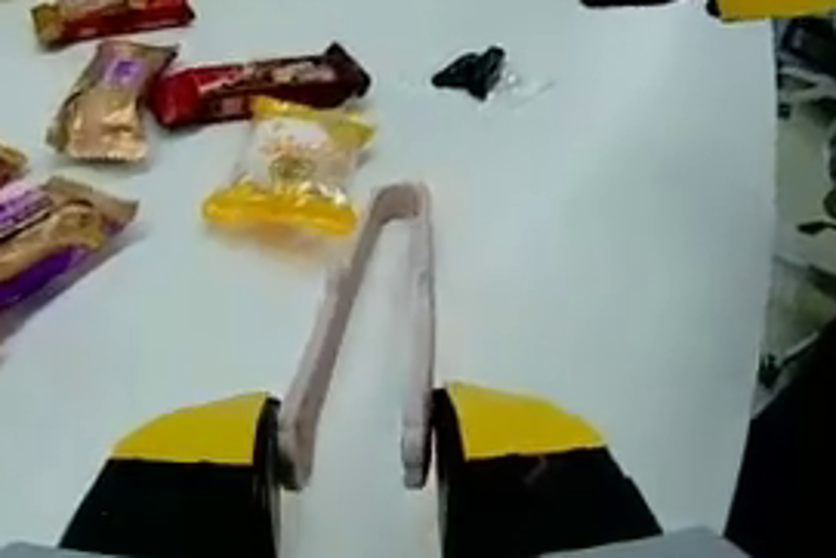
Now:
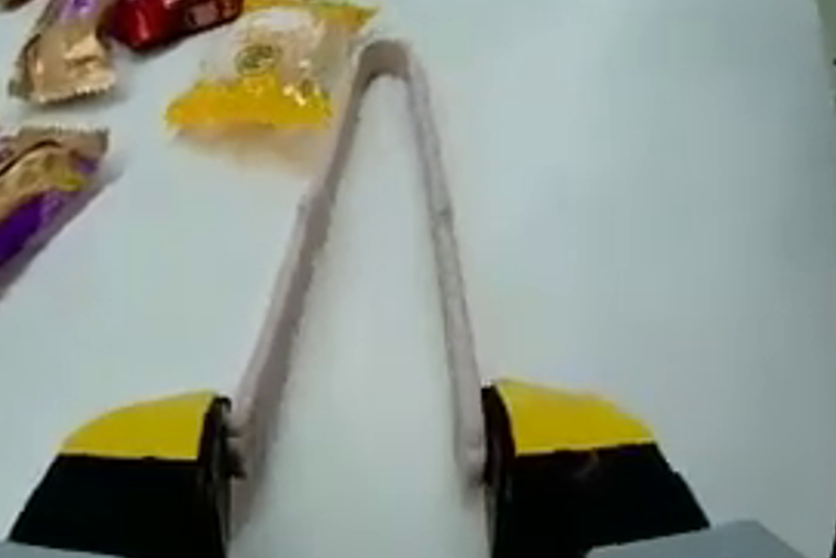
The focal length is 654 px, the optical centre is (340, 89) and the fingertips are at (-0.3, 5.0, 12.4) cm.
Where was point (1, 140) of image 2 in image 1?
[37, 186]
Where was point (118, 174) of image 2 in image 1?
[138, 239]
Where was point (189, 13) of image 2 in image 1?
[218, 103]
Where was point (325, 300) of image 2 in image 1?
[334, 394]
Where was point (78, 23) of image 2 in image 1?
[119, 90]
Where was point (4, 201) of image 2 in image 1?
[41, 247]
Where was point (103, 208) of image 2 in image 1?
[123, 265]
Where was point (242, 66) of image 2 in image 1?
[276, 175]
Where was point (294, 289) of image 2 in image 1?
[323, 356]
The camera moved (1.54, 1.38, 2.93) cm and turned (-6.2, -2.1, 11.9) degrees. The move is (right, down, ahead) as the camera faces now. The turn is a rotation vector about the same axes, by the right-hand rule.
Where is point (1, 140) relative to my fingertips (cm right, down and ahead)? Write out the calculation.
Match in image 1: (37, 186)
Lens distortion: too large to triangulate
Depth ≈ 16.8 cm
Right of the camera ≈ -9.6 cm
Down from the camera ≈ 1.5 cm
From the fingertips = (right, down, depth) - fingertips = (-9.6, 1.5, 16.8) - (-0.3, 5.0, 12.4) = (-9.3, -3.5, 4.4) cm
Is that point where the fingertips would close? no
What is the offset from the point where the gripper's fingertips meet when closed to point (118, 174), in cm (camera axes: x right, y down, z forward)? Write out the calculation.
Match in image 1: (138, 239)
Lens distortion: small
Without the rotation = (138, 239) rotated by (6.2, 2.1, -11.9) degrees = (195, 200)
Parallax in x = 195 - 118 = 77 px
Pixels from centre = 195 - 340 = -145 px
Depth = (focal length · move right - pixels from centre · move ahead) / parallax = (654 · 1.54 - (-145) · 2.93) / 77 = (1007.16 - (-424.85)) / 77 = 1432.01 / 77 = 18.6 cm
Right of the camera ≈ -6.6 cm
Down from the camera ≈ 2.5 cm
From the fingertips = (right, down, depth) - fingertips = (-6.6, 2.5, 18.6) - (-0.3, 5.0, 12.4) = (-6.3, -2.5, 6.2) cm
Is that point where the fingertips would close? no
